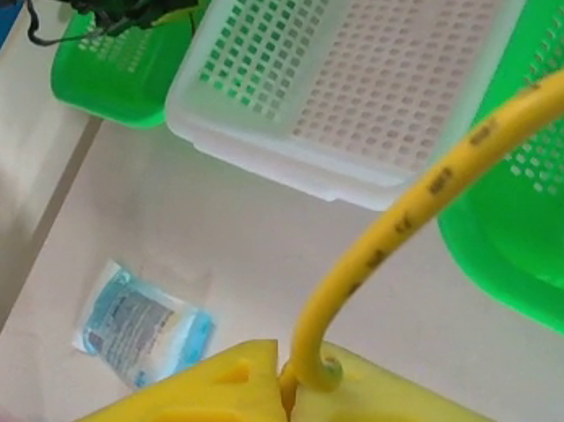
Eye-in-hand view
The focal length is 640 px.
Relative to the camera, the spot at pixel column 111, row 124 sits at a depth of 754 millimetres.
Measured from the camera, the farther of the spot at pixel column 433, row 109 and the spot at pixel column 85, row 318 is the spot at pixel column 85, row 318.
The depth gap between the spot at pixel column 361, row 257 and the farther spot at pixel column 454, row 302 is 346 millimetres.
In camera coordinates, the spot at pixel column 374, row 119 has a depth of 495 millimetres.
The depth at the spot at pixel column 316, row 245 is 502 millimetres.
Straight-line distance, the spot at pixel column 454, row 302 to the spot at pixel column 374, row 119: 157 millimetres.
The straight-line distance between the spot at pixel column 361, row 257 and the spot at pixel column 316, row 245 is 433 millimetres.
